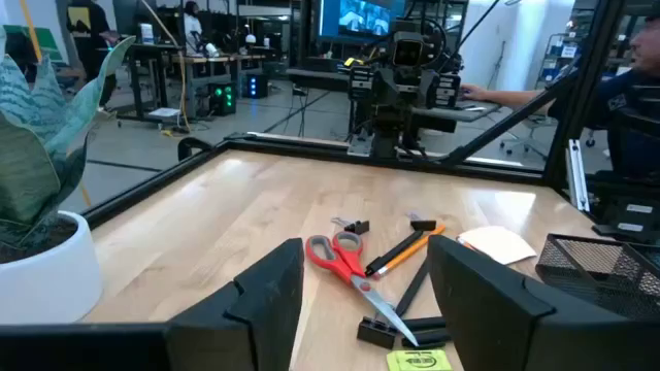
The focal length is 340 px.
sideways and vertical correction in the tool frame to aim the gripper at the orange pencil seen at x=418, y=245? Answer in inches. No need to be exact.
Right 4 in / down 7 in.

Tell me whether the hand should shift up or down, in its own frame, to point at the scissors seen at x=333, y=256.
Down.

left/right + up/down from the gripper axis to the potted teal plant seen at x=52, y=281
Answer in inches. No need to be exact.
Left 9 in / down 4 in.

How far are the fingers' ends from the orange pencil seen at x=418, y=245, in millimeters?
350 mm.

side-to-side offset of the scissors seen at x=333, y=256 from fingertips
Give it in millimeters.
Left 10 mm.

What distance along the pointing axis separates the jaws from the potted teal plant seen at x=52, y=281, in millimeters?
120 mm.

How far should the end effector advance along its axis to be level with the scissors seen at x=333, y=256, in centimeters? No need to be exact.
24 cm.

